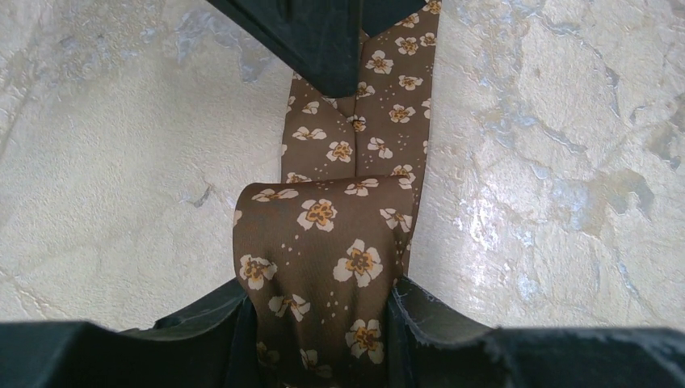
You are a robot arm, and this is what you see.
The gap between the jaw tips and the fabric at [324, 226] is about 2.2 in.
